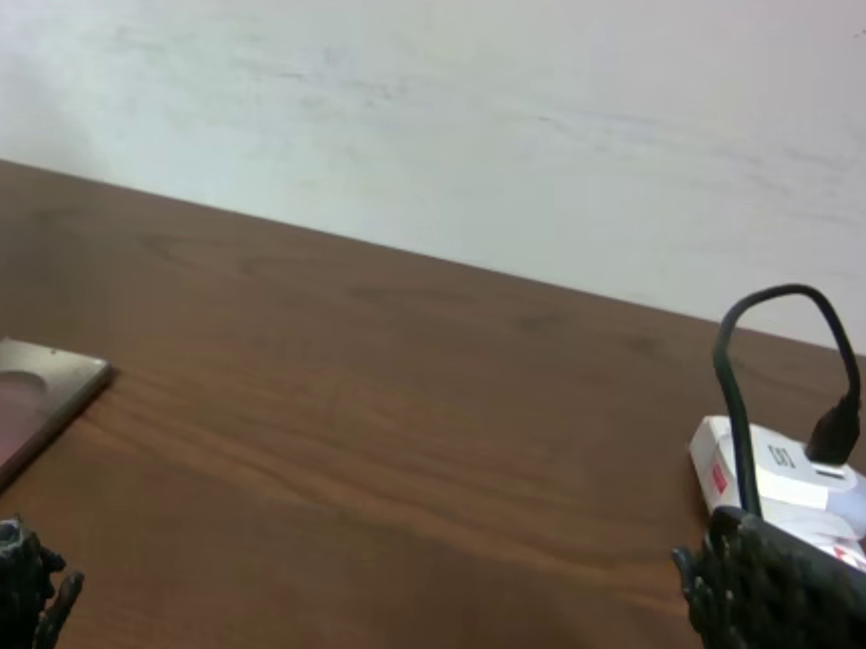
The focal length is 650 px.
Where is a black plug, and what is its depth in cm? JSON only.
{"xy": [836, 430], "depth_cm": 30.9}
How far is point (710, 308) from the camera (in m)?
0.57
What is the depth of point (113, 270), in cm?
50.7
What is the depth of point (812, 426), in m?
0.43
